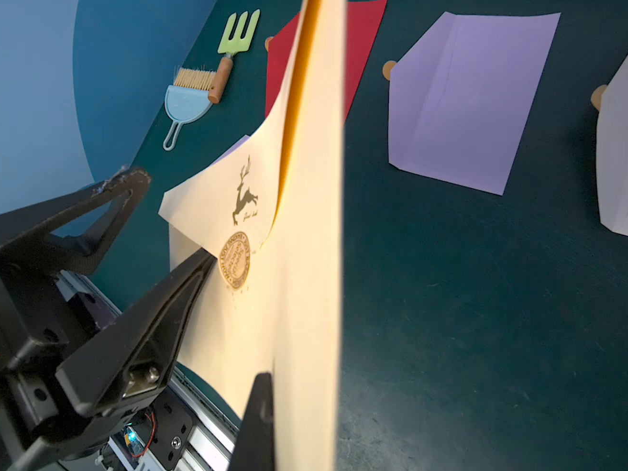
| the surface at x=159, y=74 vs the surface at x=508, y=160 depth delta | 0.19 m |
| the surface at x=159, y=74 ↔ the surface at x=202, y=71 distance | 0.10 m |
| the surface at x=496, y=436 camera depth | 0.35 m |
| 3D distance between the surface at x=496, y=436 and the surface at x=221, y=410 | 0.30 m |
